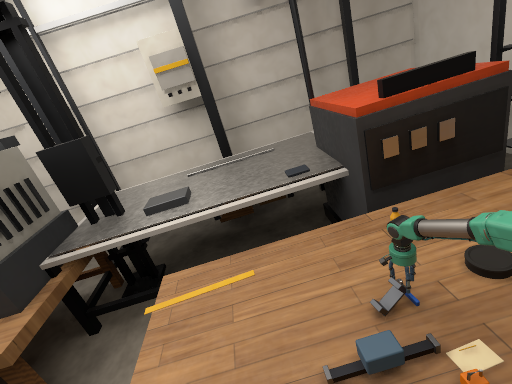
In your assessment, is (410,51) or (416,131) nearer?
(416,131)

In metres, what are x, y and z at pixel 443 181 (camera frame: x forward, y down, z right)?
(2.225, -0.087, 1.555)

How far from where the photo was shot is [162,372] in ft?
4.039

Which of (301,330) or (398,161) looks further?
(398,161)

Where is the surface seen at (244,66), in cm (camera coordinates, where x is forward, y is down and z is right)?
(463.9, -217.0, -19.9)

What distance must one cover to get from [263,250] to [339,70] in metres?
4.217

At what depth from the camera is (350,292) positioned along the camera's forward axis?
133.7 centimetres

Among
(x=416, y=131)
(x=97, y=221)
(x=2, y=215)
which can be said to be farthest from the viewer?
(x=97, y=221)

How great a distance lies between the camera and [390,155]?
2.030 metres

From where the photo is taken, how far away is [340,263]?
5.034ft

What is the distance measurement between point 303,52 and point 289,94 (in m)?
2.144

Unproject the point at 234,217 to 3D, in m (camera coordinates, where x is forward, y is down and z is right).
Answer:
(4.230, 0.402, -0.339)

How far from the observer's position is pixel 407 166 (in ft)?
6.930

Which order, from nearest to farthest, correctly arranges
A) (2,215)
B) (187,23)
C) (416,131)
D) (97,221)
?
(416,131) < (2,215) < (97,221) < (187,23)

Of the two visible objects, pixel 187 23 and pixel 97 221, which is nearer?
pixel 97 221

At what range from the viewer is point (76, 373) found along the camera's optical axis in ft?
7.938

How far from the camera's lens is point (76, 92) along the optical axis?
177.14 inches

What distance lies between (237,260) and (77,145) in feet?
6.381

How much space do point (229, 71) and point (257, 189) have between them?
2.988 meters

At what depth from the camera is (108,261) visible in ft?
10.911

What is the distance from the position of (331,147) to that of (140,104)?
3590mm

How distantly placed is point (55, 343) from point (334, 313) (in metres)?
3.132

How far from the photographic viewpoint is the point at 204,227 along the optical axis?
426.7 cm
